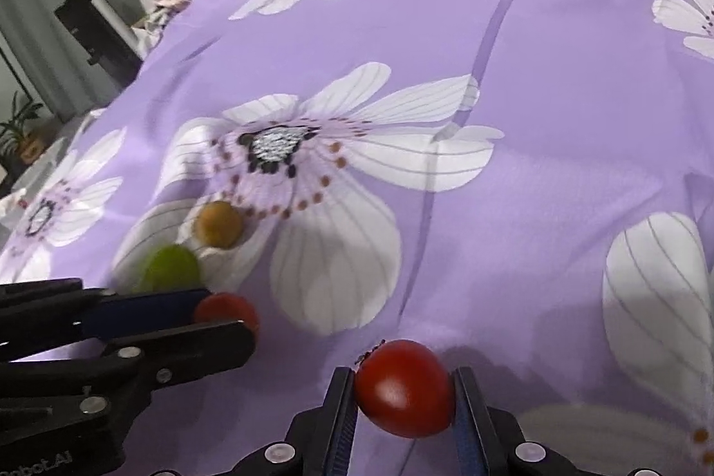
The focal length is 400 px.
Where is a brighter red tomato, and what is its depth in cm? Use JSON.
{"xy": [403, 388], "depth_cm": 10.4}
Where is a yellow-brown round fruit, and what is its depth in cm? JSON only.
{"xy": [217, 222], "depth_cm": 19.9}
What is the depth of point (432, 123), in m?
0.228
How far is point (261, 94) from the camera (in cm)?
29.7
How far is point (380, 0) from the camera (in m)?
0.375
